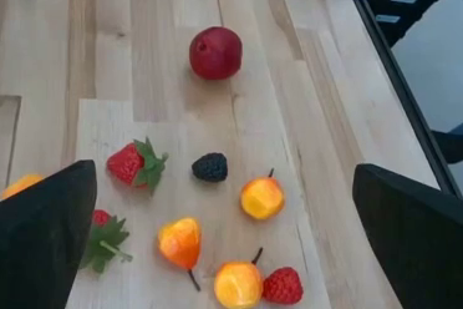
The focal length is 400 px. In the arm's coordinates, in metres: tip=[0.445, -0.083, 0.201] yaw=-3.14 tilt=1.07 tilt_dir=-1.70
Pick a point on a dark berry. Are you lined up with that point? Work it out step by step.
Dark berry: pixel (209, 167)
Spot straight below the gripper: below the picture
Error right in the picture: about 0.041 m
Error up in the picture: about 0.104 m
Picture right, in the arm's axes = (cos(yaw), sin(yaw)) = (cos(-3.14), sin(-3.14)) = (-1.000, -0.002)
Picture up, in the arm's axes = (-sin(yaw), cos(yaw)) = (0.002, -1.000)
Move = error right * picture right + error up * picture up = 0.041 * (-1.000, -0.002) + 0.104 * (0.002, -1.000) = (-0.041, -0.104) m
New position = tip + move = (0.445, -0.083) + (-0.041, -0.104) = (0.404, -0.187) m
Distance to move = sqrt((-0.041)^2 + (-0.104)^2) = 0.112 m
Lined up (within 0.02 m)? 0.112 >= 0.02, so no
